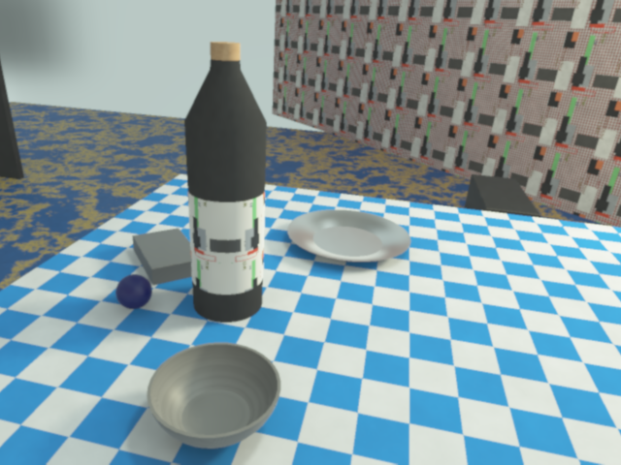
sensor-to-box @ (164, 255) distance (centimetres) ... 64.2
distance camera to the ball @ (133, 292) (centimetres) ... 54.1
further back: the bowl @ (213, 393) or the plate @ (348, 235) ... plate
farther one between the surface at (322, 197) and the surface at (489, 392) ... surface at (322, 197)
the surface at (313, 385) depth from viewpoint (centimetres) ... 46.9
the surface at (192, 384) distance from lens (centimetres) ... 44.1
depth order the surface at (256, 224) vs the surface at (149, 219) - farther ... surface at (149, 219)
